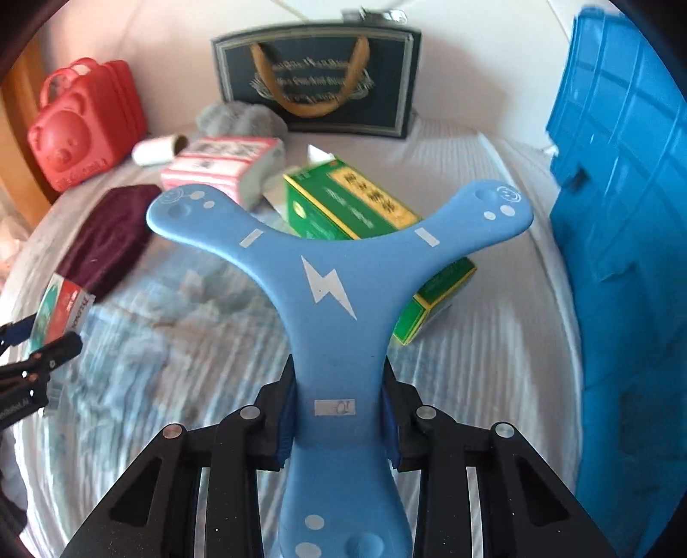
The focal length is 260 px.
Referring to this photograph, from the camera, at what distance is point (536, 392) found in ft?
0.496

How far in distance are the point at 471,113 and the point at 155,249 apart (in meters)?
0.552

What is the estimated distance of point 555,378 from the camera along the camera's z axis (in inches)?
6.10

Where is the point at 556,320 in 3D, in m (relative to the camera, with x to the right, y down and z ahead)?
(0.199, 0.026, 0.182)

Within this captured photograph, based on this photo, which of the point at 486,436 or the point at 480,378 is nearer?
the point at 486,436

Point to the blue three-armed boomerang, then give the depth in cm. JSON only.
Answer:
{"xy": [331, 292], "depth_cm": 11.3}

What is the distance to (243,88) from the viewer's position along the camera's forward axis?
10.66 inches

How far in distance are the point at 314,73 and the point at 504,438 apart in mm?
387

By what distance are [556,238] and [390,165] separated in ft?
0.733

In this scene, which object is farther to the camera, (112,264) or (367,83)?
(367,83)

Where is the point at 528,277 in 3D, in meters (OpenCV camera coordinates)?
(0.181, -0.014, 0.207)

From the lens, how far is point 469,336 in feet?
0.588

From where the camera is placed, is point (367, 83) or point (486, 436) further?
point (367, 83)

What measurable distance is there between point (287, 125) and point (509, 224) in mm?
334

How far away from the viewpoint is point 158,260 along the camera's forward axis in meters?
0.216

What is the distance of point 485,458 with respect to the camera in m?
0.061

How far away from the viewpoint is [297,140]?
32.6 cm

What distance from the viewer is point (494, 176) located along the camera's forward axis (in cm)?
29.7
